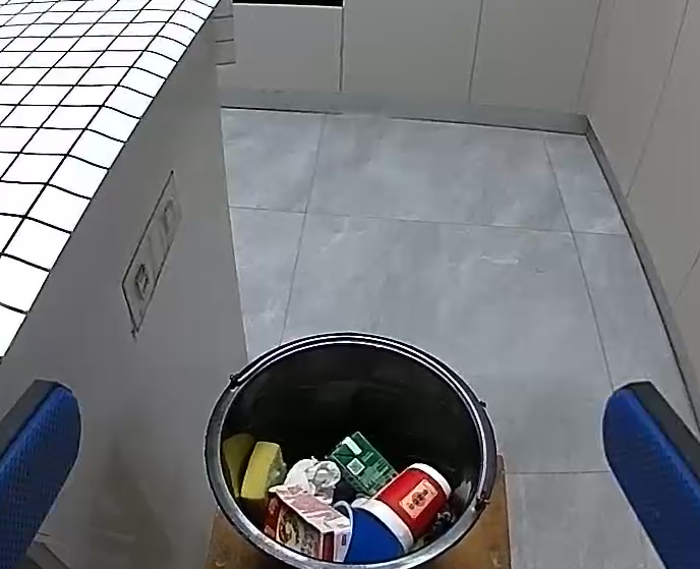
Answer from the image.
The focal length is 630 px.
<question>Is pixel x=452, y=396 nearer than 0.3 metres to the camera or not? Answer yes or no.</question>
<answer>No</answer>
<question>0.7 metres — is pixel x=498, y=406 closer than that to the camera? Answer yes or no.</question>
<answer>No</answer>
<question>Depth reading at pixel x=580, y=406? Answer in a sentence.</question>
<answer>I'd estimate 1.308 metres.</answer>
<question>which is nearer, pixel x=306, y=268 or pixel x=617, y=492
Answer in a sentence.</question>
<answer>Pixel x=617, y=492 is nearer.</answer>
<question>Depth reading at pixel x=58, y=63? Tell me briefly.</question>
<answer>Estimated at 0.560 metres.</answer>
<question>How much distance separates the camera from pixel x=74, y=62? Answer in a sentence.</question>
<answer>Pixel x=74, y=62 sits about 0.561 metres away.</answer>
